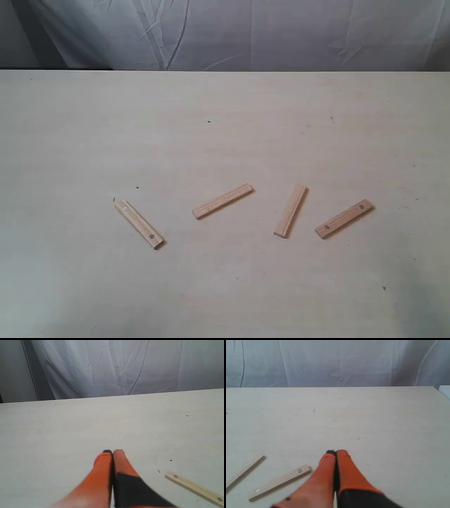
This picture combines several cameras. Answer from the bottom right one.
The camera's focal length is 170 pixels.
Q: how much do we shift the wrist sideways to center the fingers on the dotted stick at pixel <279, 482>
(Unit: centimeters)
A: 10.2 cm to the left
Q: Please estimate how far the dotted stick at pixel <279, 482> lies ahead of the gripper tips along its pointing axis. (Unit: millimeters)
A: about 153 mm
